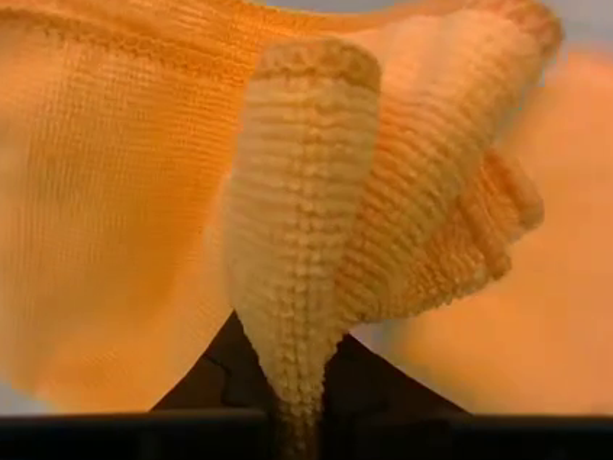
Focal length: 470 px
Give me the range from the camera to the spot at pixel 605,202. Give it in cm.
21.5 centimetres
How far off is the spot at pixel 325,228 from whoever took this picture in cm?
7.4 centimetres
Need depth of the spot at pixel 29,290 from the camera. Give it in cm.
14.5 centimetres
